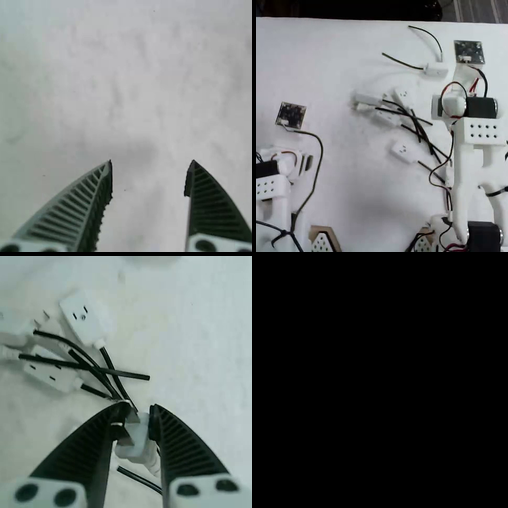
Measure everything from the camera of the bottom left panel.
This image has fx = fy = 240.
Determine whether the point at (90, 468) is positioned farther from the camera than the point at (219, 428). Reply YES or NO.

NO

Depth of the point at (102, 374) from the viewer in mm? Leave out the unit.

227

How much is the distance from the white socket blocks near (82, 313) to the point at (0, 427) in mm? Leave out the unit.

142

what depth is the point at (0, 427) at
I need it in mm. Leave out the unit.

253

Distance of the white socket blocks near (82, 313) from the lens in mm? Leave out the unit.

223

